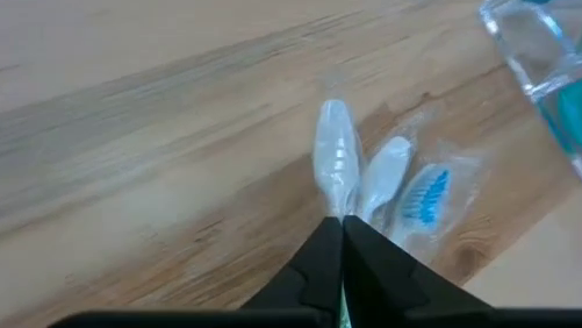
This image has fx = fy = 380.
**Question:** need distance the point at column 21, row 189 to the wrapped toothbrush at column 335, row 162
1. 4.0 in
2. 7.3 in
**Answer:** 1

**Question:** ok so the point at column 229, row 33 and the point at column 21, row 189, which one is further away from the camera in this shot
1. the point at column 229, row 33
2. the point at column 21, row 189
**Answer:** 1

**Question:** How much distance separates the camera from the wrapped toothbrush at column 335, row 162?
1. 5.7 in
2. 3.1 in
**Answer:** 1

